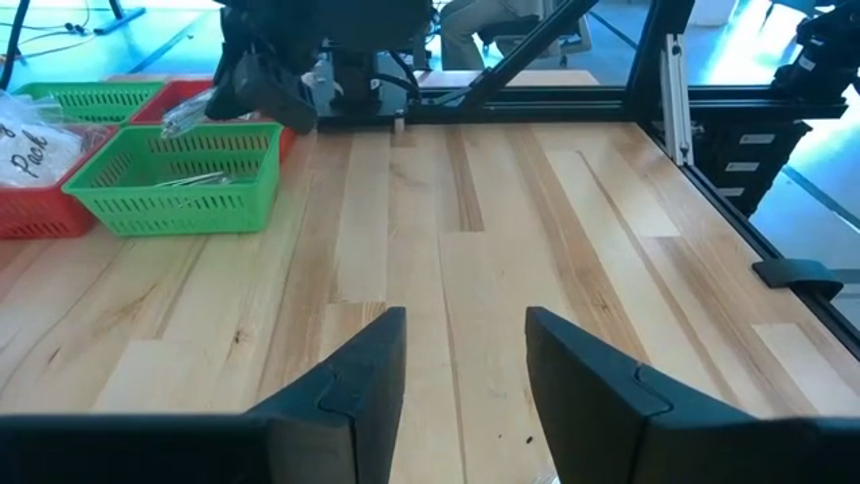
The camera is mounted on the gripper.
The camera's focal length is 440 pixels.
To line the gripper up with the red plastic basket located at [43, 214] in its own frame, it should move 33.2cm left and 4.1cm down.
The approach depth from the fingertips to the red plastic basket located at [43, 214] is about 24.5cm.
